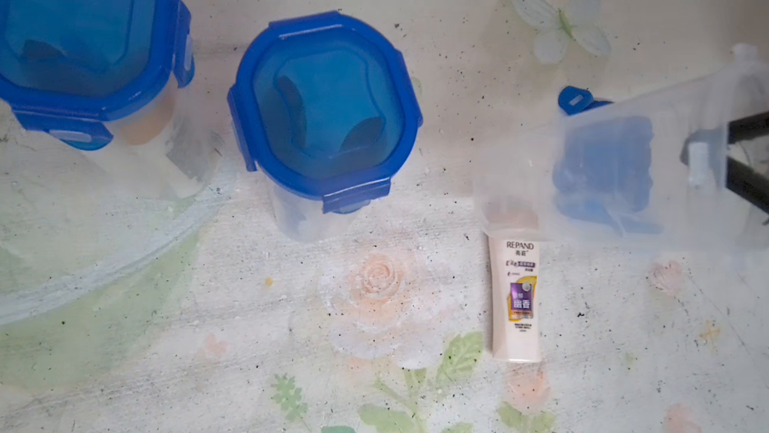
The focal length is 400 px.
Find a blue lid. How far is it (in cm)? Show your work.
Pixel: (324, 106)
Opposite edges: (241, 60), (409, 153)
Apparent size = sqrt((409 - 241)^2 + (153 - 60)^2) = 192 px
True size: about 8.5 cm
Depth = focal length * true size / apparent size = 400 * 8.5 / 192 = 17.7 cm
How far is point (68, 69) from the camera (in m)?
0.16
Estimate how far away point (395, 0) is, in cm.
36.6
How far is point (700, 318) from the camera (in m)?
0.38
